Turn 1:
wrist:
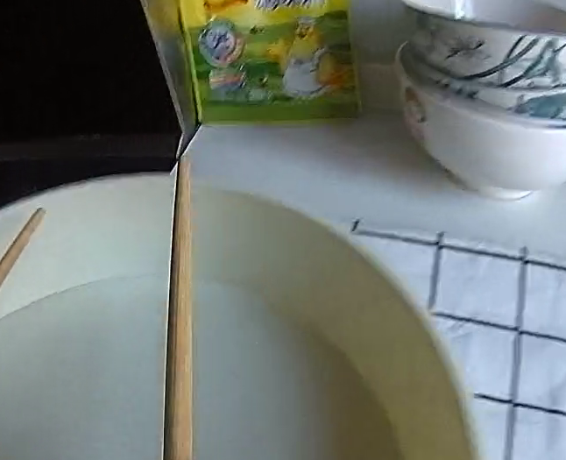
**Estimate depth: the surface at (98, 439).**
20.3 cm

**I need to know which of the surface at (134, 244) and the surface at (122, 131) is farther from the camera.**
The surface at (122, 131)

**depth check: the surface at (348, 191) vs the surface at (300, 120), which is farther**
The surface at (300, 120)

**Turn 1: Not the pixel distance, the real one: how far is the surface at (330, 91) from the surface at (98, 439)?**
29.4 cm

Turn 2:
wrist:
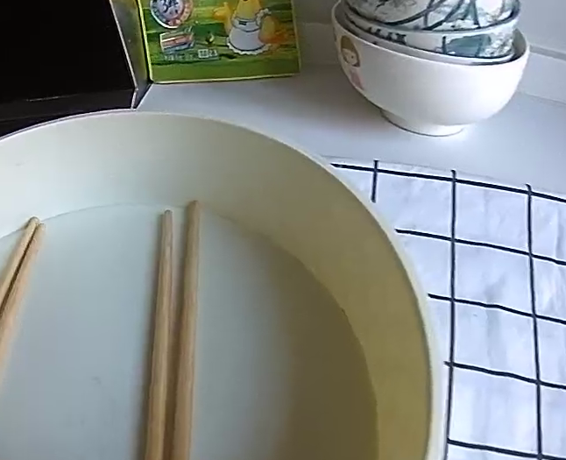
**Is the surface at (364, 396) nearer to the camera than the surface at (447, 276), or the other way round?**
The surface at (364, 396)

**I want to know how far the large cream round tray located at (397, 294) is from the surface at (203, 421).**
9.0 cm

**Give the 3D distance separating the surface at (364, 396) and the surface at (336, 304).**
4.7 cm

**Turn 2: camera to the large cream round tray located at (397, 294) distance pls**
18.8 cm

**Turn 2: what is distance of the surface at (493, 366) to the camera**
24.2 cm

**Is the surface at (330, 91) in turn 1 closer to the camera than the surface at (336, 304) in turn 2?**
No

